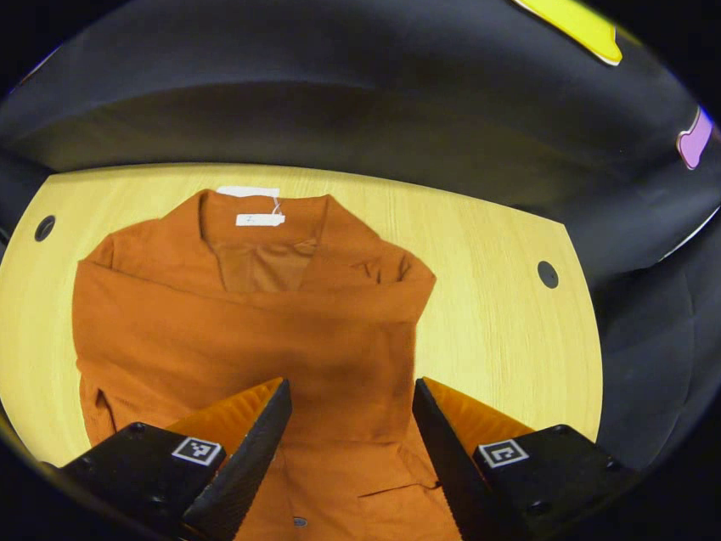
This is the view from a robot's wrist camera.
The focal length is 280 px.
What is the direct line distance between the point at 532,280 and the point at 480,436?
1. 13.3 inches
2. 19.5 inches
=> 1
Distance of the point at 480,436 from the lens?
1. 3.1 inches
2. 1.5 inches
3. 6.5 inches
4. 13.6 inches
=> 1
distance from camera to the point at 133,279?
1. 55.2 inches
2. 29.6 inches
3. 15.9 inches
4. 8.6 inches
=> 4
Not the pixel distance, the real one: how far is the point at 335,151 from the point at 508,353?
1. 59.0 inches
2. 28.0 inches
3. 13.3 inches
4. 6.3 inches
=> 3
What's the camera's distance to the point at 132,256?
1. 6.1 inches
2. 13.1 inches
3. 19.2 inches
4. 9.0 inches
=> 4
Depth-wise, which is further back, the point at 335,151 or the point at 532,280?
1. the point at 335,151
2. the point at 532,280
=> 2
